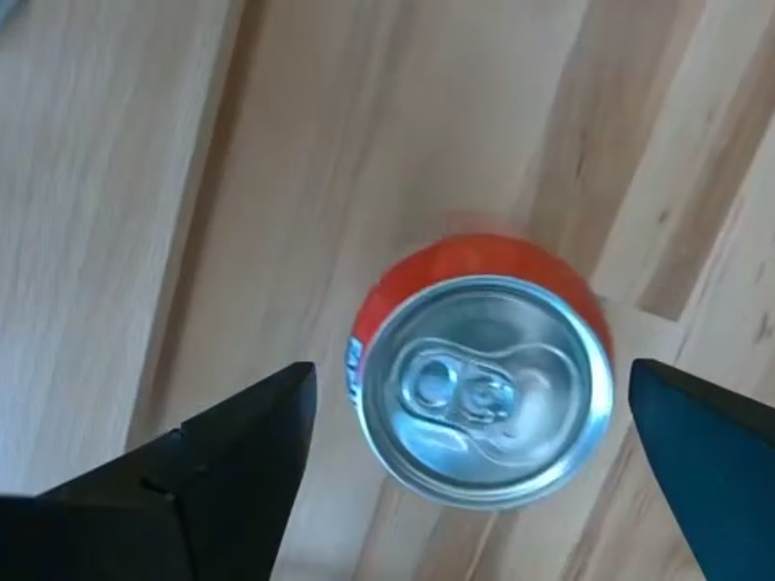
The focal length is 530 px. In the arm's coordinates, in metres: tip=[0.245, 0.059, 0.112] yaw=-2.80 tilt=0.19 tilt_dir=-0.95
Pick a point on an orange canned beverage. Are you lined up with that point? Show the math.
Orange canned beverage: at (485, 388)
Where the gripper would land: (477, 383)
Error right in the picture ~ 0.002 m
Error up in the picture ~ -0.002 m
Picture right, in the arm's axes = (cos(yaw), sin(yaw)) = (cos(-2.80), sin(-2.80)) = (-0.942, -0.335)
Picture up, in the arm's axes = (-sin(yaw), cos(yaw)) = (0.335, -0.942)
Move = error right * picture right + error up * picture up = 0.002 * (-0.942, -0.335) + (-0.002) * (0.335, -0.942) = (-0.003, 0.001) m
Target = tip + move = (0.245, 0.059) + (-0.003, 0.001) = (0.242, 0.060) m
Distance to move = sqrt((-0.003)**2 + 0.001**2) = 0.003 m
Lined up (within 0.02 m)? 0.003 < 0.02, so yes
